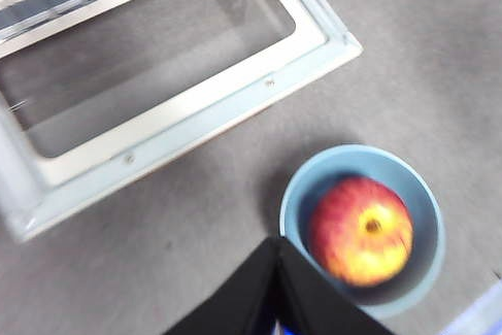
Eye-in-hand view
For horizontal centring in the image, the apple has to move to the left.
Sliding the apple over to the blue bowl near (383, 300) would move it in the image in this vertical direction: down.
